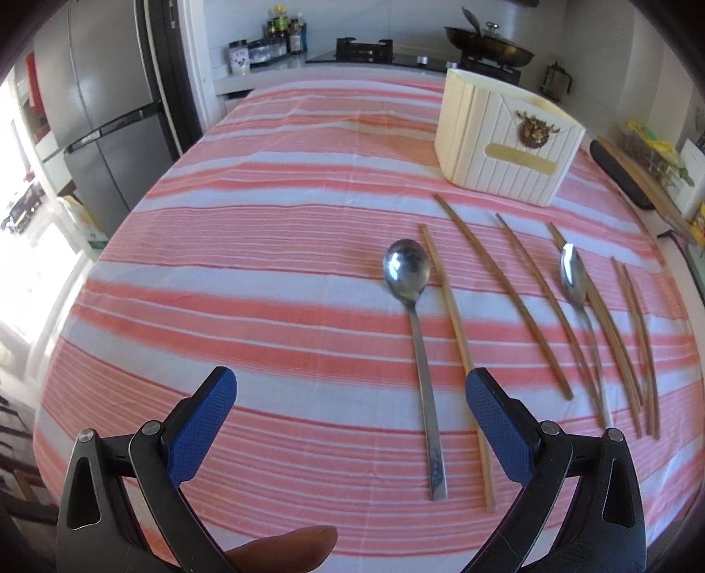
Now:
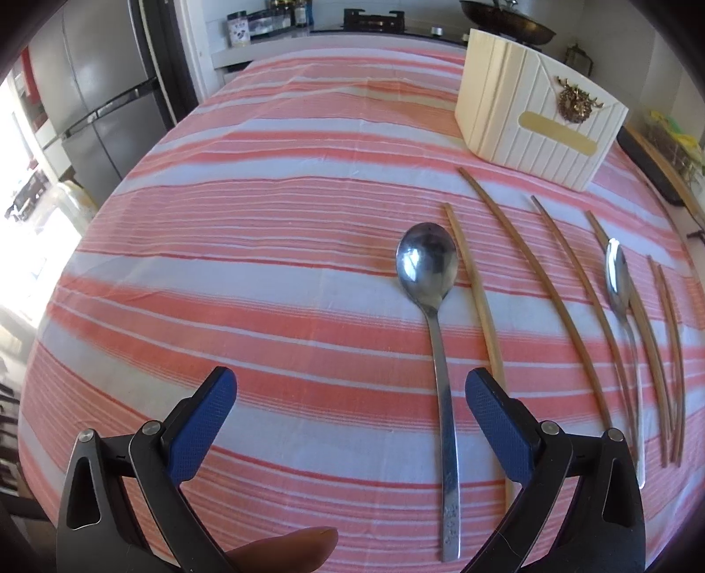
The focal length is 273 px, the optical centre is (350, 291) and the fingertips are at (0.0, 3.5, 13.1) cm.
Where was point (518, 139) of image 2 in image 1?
[485, 167]
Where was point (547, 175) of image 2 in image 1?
[513, 194]
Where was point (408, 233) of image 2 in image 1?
[391, 248]
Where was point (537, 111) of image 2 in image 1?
[500, 142]
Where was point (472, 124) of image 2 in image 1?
[447, 156]
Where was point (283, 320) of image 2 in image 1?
[301, 312]
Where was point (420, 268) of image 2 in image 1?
[401, 272]
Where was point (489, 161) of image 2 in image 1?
[461, 187]
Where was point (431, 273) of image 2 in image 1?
[409, 276]
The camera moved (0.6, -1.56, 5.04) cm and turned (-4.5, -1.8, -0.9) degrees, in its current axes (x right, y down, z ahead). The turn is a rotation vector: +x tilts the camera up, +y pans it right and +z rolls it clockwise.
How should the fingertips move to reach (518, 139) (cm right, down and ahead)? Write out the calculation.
Same point in image 1: (485, 167)
Lens distortion: too large to triangulate
Estimated depth ~ 18.3 cm
Right of the camera ~ 15.2 cm
Down from the camera ~ -13.7 cm
From the fingertips = (right, down, depth) - fingertips = (15.2, -13.7, 18.3) - (0.0, 3.5, 13.1) = (15.2, -17.2, 5.2) cm
Between the fingers? no
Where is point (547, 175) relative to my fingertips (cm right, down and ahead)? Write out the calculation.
Same point in image 1: (513, 194)
Lens distortion: too large to triangulate
Estimated depth ~ 20.2 cm
Right of the camera ~ 19.9 cm
Down from the camera ~ -11.7 cm
From the fingertips = (right, down, depth) - fingertips = (19.9, -11.7, 20.2) - (0.0, 3.5, 13.1) = (19.9, -15.2, 7.1) cm
Between the fingers? no
